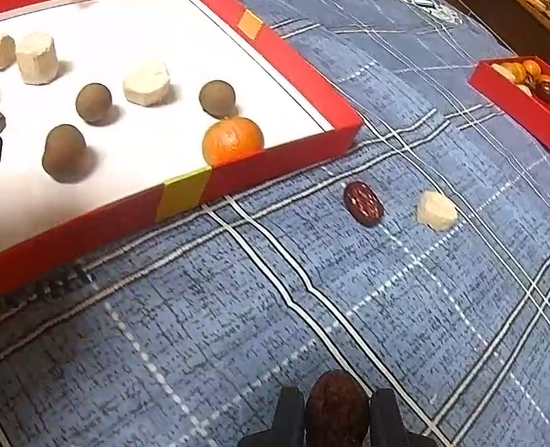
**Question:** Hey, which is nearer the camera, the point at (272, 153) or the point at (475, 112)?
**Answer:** The point at (272, 153)

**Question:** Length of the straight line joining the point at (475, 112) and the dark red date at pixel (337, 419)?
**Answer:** 38.9 cm

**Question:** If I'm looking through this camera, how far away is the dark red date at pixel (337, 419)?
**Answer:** 10.7 cm

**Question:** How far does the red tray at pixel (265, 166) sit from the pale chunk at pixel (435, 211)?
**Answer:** 11.1 cm

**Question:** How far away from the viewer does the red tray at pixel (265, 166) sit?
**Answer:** 22.6 cm

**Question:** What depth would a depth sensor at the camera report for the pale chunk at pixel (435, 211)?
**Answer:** 25.3 cm

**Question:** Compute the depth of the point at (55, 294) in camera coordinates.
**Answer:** 16.4 cm

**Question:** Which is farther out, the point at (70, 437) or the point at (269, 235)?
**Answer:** The point at (269, 235)

